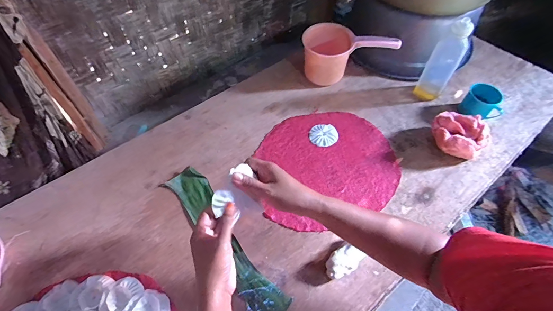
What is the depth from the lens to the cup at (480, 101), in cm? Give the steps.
Edge pixels: (457, 109), (503, 109)
Physical span parallel to the image plane ~ 11.7 cm
Apparent span = 503 - 457 = 46 px
Focal length ~ 300 px
Depth = focal length * physical span / apparent span = 300 * 11.7 / 46 = 76.3 cm
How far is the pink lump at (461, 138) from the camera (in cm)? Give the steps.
Edge pixels: (432, 135), (490, 135)
Physical span parallel to the image plane ~ 13.9 cm
Apparent span = 490 - 432 = 58 px
Depth = focal length * physical span / apparent span = 300 * 13.9 / 58 = 71.9 cm
